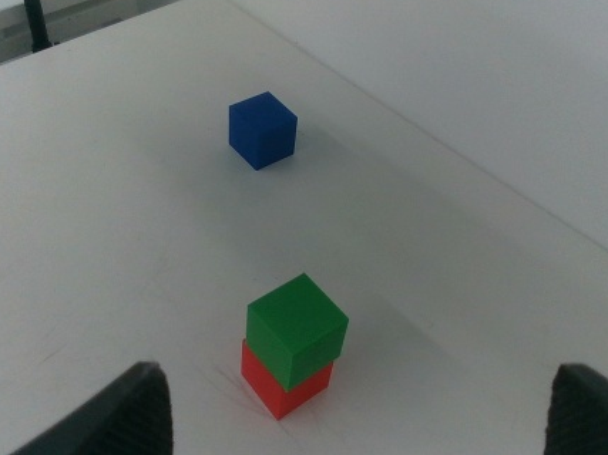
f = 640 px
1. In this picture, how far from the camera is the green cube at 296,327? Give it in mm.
~422 millimeters
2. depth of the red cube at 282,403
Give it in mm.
~464 millimeters
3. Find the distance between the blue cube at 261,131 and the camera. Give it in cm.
~62.9 centimeters
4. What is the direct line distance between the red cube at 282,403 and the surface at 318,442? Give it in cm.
~4.3 centimeters
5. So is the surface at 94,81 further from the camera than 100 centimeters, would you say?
no
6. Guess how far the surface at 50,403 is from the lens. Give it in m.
~0.472 meters
